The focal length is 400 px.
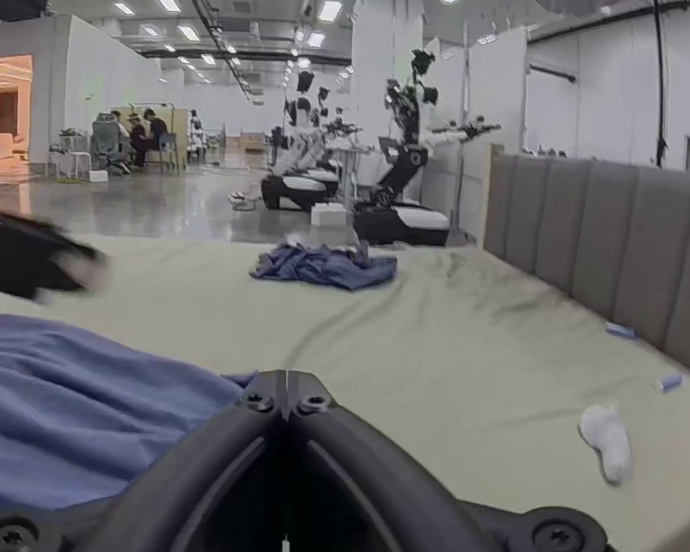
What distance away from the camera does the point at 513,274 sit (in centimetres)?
112.0

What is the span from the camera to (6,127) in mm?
5290

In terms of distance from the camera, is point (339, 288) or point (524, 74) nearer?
point (339, 288)

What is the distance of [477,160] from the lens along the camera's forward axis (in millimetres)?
3389

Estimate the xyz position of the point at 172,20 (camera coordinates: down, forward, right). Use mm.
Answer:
(-5279, 6533, -3513)

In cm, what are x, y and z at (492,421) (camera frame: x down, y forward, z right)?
(19.8, 49.8, 20.0)

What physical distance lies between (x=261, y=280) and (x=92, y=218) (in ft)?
10.71

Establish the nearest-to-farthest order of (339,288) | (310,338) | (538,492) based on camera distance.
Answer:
(538,492) → (310,338) → (339,288)

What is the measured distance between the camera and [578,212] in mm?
917

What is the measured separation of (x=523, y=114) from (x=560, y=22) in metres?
7.18

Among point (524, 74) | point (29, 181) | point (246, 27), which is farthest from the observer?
point (246, 27)

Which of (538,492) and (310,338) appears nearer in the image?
(538,492)

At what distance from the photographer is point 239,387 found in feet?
1.55

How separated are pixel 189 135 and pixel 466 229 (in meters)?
5.75

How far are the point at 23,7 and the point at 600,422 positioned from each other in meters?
8.58

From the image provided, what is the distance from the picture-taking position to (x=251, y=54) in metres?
6.98

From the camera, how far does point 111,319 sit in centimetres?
62.5

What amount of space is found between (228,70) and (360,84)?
9.884 feet

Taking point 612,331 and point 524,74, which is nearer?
point 612,331

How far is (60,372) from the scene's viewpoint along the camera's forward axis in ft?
1.37

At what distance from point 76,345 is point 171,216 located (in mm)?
3475

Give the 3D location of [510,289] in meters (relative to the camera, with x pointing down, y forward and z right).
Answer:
(0.045, 1.000, 0.435)

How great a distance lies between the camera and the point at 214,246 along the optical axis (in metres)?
1.15
